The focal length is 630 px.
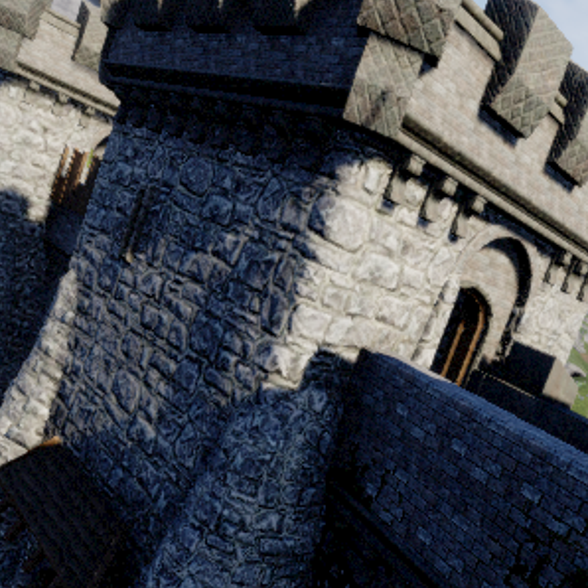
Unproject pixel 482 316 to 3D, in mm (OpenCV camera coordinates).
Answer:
(4487, 537, 14446)

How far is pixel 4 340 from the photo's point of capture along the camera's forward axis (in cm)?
2838

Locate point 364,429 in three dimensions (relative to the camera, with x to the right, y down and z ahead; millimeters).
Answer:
(1278, 2428, 11075)

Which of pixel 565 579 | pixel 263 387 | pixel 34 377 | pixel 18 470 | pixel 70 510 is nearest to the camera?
pixel 565 579

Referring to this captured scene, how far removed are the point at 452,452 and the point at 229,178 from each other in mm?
7262

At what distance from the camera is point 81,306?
17.3 meters

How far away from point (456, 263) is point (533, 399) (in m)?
3.38

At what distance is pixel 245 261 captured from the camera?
12389 mm

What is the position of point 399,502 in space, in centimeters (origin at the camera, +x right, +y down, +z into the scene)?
(171, 337, 979)

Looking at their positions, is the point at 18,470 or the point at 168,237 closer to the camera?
the point at 168,237

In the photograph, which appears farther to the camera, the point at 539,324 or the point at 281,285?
the point at 539,324

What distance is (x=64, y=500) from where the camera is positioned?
14.8 m

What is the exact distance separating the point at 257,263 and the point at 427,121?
397cm

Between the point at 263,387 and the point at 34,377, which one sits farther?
the point at 34,377

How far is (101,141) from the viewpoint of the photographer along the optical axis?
29264 mm

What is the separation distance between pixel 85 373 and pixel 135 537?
4665 millimetres

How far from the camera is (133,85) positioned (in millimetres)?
16682

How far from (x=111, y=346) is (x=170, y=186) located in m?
3.95

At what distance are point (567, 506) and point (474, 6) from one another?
317 inches

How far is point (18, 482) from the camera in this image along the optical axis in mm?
16041

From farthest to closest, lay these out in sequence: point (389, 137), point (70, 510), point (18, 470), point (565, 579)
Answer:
1. point (18, 470)
2. point (70, 510)
3. point (389, 137)
4. point (565, 579)

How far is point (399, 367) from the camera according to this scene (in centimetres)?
1069

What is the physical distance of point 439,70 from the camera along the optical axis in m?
10.4
